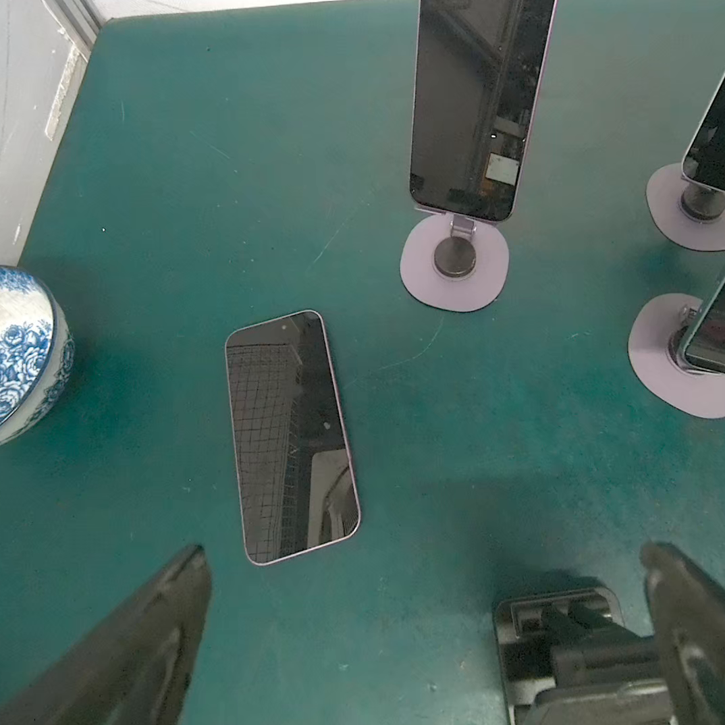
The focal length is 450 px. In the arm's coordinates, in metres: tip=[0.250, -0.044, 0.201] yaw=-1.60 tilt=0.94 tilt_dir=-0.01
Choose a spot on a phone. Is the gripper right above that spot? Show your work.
Phone: pixel (300, 509)
Going straight down, the gripper lands at: (436, 568)
Error right in the picture ≈ -0.082 m
Error up in the picture ≈ 0.030 m
Picture right, in the arm's axes = (cos(yaw), sin(yaw)) = (cos(-1.60), sin(-1.60)) = (-0.029, -1.000)
Picture up, in the arm's axes = (-sin(yaw), cos(yaw)) = (1.000, -0.029)
Move = error right * picture right + error up * picture up = -0.082 * (-0.029, -1.000) + 0.030 * (1.000, -0.029) = (0.032, 0.081) m
New position = tip + move = (0.250, -0.044) + (0.032, 0.081) = (0.282, 0.037) m
Distance to move = sqrt(0.032^2 + 0.081^2) = 0.087 m
Lined up (within 0.02 m)? 0.087 >= 0.02, so no
